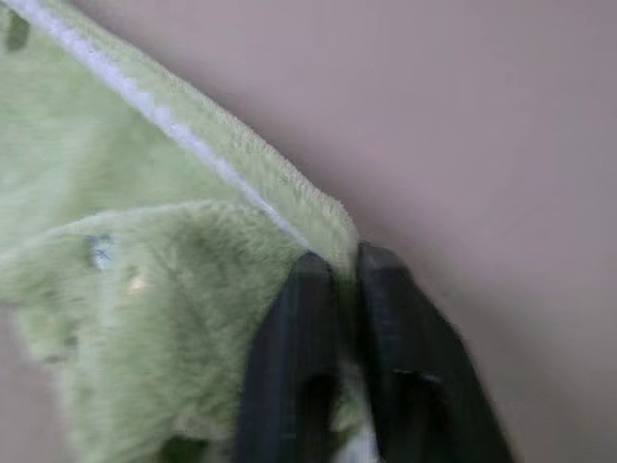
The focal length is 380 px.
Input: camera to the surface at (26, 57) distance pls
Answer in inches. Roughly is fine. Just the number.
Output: 6
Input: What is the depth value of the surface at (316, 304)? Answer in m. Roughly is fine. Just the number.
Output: 0.07
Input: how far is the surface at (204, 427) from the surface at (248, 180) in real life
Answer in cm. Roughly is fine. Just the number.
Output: 5
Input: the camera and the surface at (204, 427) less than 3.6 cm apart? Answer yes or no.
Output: no
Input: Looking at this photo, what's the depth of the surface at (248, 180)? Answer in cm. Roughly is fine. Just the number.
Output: 9
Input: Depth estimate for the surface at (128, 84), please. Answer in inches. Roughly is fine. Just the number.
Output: 4
